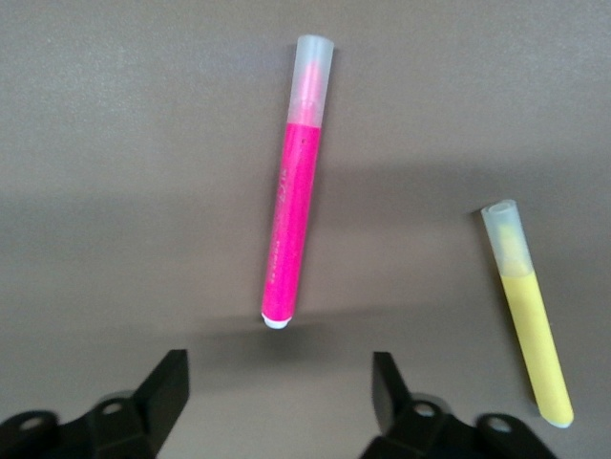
What's the hand-relative offset to the slim yellow marker pen at [527, 310]? [mm] Roughly is fine.
Answer:
Right: 120 millimetres, up: 18 millimetres, forward: 19 millimetres.
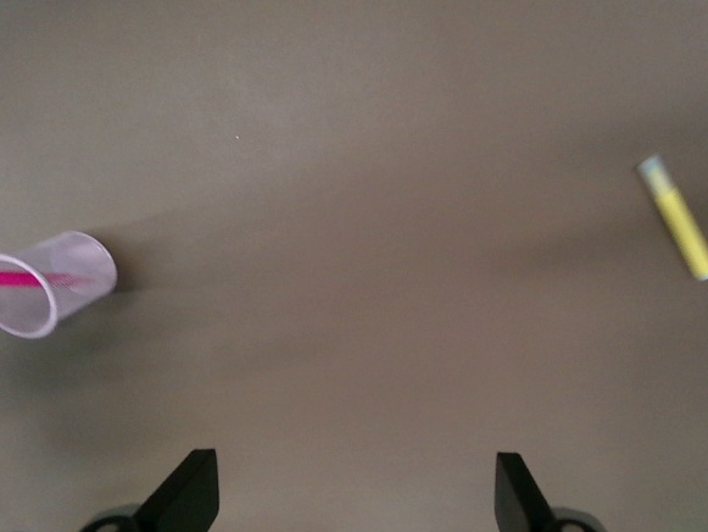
What's the hand-relative offset to the yellow pen at [678, 219]? [mm] Roughly is fine.
Answer:
Right: 280 millimetres, up: 96 millimetres, forward: 284 millimetres.
